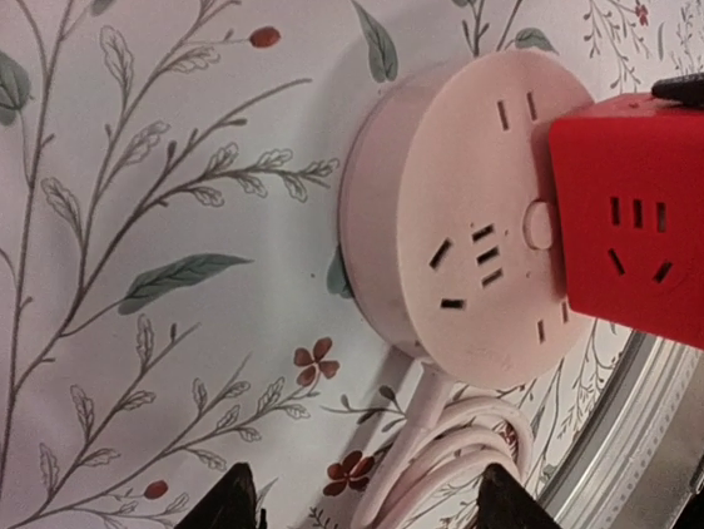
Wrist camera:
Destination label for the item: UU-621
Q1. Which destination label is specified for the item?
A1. UU-621

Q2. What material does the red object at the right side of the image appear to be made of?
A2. Hard plastic

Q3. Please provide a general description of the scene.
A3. A pale pink power strip with a coiled cord rests against a white surface decorated with branches, leaves and small red flowers. A bright red block with socket openings is attached to it or positioned against it at the right. A metallic edge is visible at the lower right, and dark gripper tips appear along the bottom of the image.

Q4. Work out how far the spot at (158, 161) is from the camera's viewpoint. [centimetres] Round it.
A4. 9 cm.

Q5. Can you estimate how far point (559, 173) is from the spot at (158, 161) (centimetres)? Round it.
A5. 10 cm.

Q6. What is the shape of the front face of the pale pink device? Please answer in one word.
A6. Round

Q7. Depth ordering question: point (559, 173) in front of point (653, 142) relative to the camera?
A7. No.

